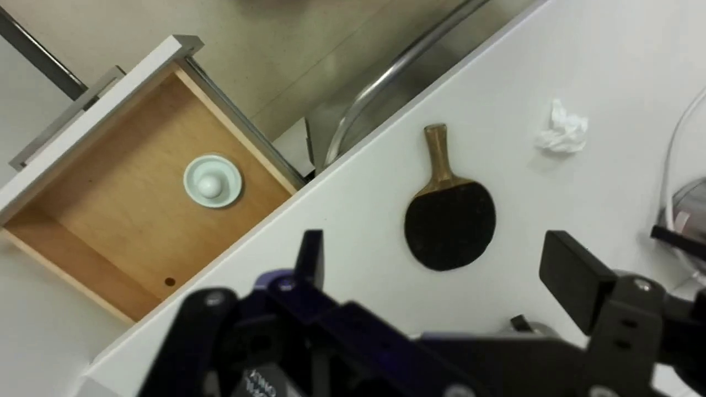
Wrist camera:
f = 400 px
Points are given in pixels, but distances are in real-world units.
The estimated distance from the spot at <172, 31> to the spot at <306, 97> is 522 mm.
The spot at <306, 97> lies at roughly 1591 mm from the camera.
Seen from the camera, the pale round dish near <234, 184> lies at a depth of 746 mm.
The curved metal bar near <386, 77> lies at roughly 685 mm from the camera.
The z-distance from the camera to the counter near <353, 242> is 665 mm.
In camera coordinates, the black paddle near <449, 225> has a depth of 652 mm.
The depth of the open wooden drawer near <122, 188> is 718 mm.
